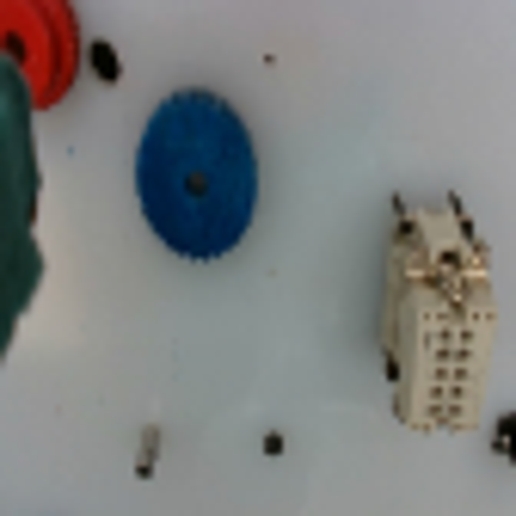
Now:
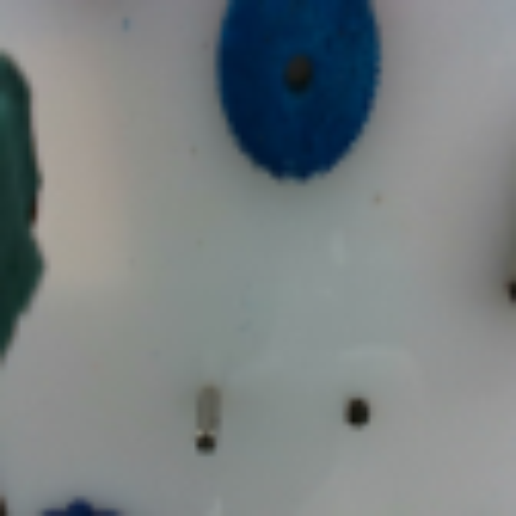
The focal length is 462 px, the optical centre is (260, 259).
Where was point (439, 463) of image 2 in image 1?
out of view
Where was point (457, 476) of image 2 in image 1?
out of view
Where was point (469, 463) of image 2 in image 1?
out of view
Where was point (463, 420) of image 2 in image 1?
out of view
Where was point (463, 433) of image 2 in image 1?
out of view
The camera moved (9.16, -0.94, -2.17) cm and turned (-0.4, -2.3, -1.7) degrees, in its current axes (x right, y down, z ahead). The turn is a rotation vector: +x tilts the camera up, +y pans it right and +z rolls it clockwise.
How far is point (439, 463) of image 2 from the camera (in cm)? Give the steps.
Same point in image 1: out of view, so can't triangulate
Depth by eye ≈ 30.5 cm
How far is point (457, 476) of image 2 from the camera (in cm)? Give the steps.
Same point in image 1: out of view, so can't triangulate
Depth by eye ≈ 30.7 cm
